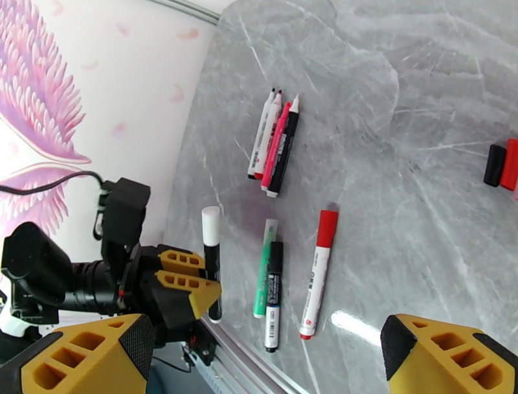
Question: Coming at the translucent white cap seen at (211, 212) from the side nearest the gripper: is that from the left or right in the image?
Answer: right

Question: If the photo were read like a map with north at the top, which of the white marker seen at (276, 107) or the short red plastic cap seen at (327, 222) would be further south?
Answer: the short red plastic cap

Question: If this image were spun half a turn, would the gripper appear left of the short red plastic cap seen at (327, 222)?
Answer: no

Question: At a constant speed, which of the translucent white cap seen at (211, 212) or the white marker seen at (276, 107) would the camera reach later if heading straight for it?
Answer: the white marker

Question: With two side-by-side cameras at this spot, which would have the smaller pixel offset between views: the translucent white cap seen at (211, 212) or the white marker seen at (276, 107)?
Answer: the white marker

